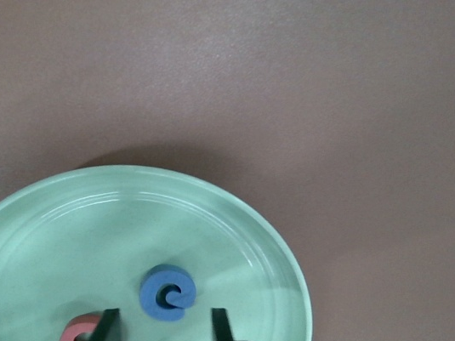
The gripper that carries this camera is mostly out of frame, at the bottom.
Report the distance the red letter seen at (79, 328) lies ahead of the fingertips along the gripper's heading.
Approximately 2.2cm.

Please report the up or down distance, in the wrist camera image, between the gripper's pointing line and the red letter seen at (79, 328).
Down: 1.3cm.

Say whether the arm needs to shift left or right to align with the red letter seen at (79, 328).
Left.

